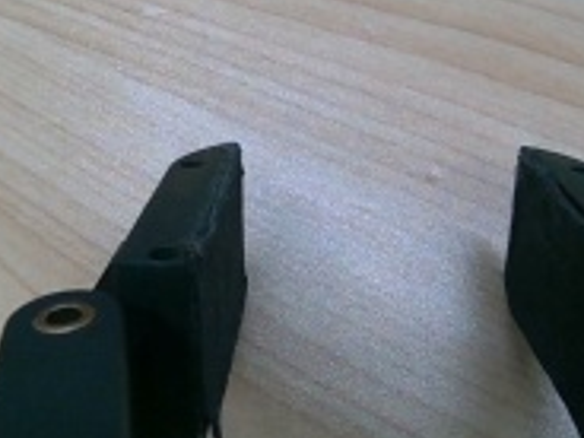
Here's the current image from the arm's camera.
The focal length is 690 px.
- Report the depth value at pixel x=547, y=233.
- Approx. 81 millimeters
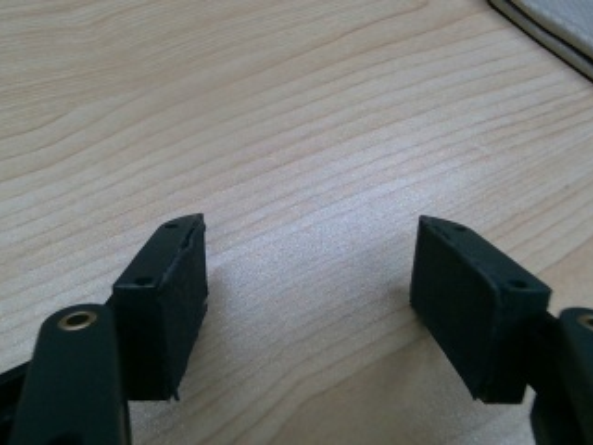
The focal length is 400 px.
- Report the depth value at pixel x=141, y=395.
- Approx. 68 millimeters
